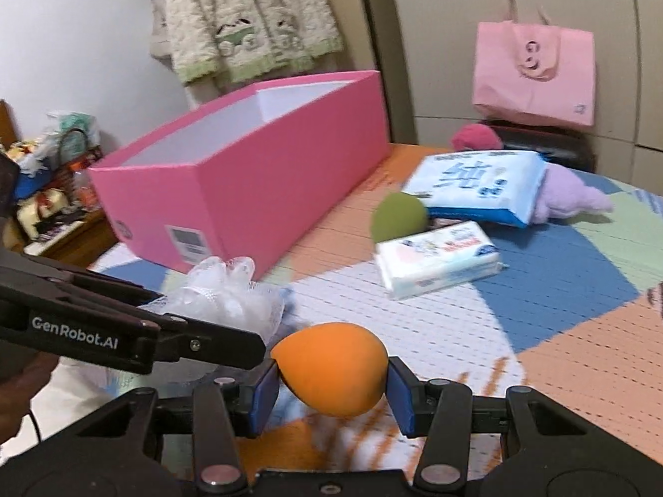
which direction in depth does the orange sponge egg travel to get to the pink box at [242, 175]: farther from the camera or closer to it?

Farther

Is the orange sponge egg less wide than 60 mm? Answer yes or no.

Yes

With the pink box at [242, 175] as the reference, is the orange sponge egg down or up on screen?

Down

